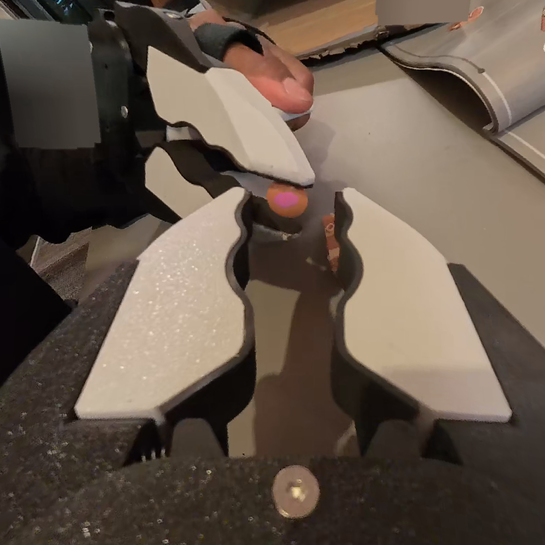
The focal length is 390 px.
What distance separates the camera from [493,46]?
0.603 feet

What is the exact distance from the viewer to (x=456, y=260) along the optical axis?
18.3cm

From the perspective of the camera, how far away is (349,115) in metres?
0.275

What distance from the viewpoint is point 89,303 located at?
0.085m

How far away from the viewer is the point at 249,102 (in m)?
0.132

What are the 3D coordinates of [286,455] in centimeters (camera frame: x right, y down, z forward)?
(0.7, 7.7, 18.5)

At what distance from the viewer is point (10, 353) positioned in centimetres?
28.6

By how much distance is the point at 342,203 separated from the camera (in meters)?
0.115

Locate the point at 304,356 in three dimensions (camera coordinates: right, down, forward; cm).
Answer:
(1.7, 3.9, 20.4)

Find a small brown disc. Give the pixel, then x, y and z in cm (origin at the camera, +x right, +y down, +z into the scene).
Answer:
(286,200), at (0.6, -2.7, 13.7)

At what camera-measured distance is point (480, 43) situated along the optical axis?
0.193 metres

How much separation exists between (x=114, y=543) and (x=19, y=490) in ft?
0.059

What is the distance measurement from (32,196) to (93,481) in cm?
35.2
